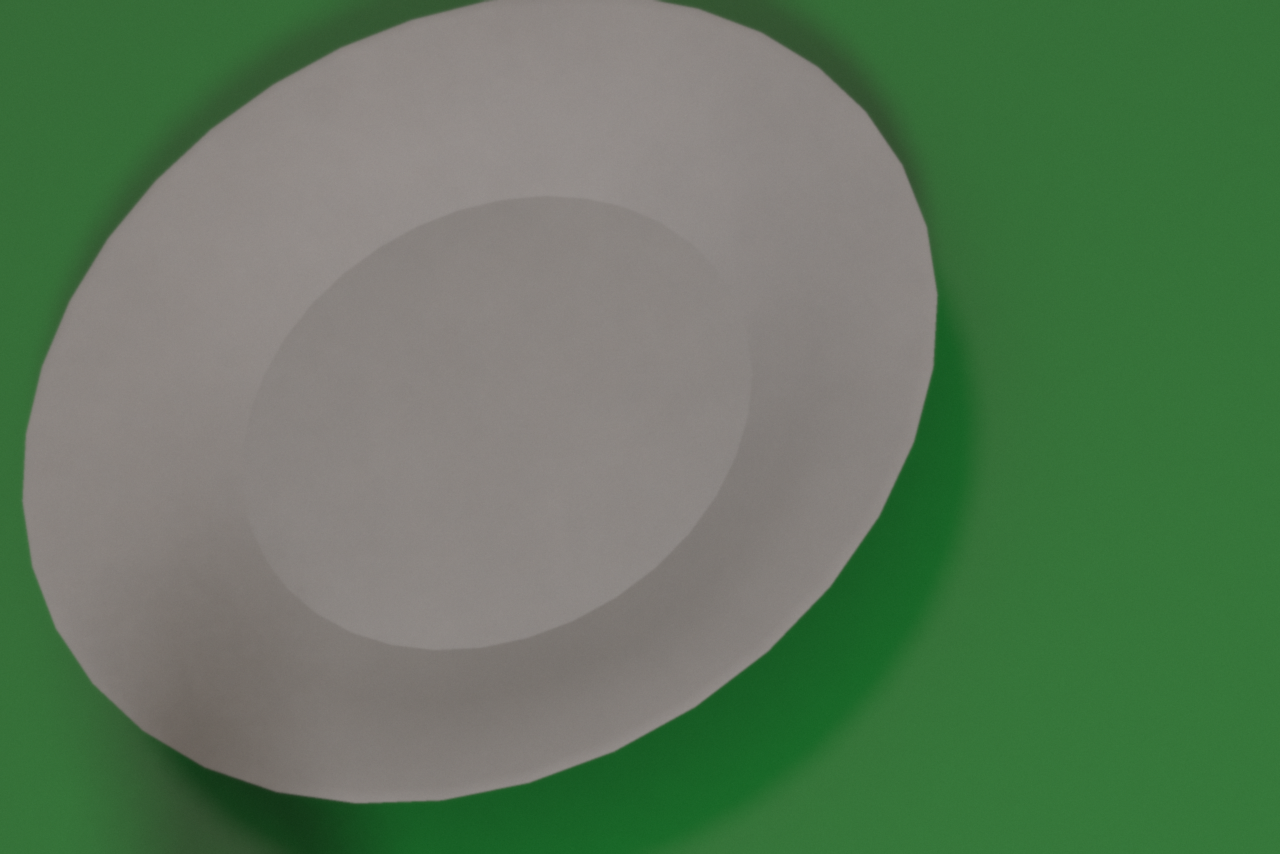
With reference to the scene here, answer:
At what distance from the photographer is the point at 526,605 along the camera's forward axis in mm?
649

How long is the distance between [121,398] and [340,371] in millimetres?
49

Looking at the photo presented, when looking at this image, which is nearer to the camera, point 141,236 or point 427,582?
point 427,582

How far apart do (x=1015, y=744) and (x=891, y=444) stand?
6.5cm

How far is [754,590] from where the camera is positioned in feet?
2.036

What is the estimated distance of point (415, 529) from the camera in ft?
2.190

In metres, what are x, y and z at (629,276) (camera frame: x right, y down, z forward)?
(-0.002, -0.033, 0.688)

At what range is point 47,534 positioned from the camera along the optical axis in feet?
2.204

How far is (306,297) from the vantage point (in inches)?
27.97

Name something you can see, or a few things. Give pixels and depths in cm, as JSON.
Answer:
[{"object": "plate", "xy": [479, 398], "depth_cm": 68.2}]

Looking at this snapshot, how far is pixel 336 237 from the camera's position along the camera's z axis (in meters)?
0.715

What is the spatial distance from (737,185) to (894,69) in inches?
1.93

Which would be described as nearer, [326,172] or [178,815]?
[178,815]

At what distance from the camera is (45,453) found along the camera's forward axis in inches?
26.95

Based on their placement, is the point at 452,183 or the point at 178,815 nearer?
the point at 178,815

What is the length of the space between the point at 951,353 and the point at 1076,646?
0.253 feet

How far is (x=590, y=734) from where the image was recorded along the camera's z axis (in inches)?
23.94

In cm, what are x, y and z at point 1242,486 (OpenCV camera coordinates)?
(12.0, 1.2, 62.1)
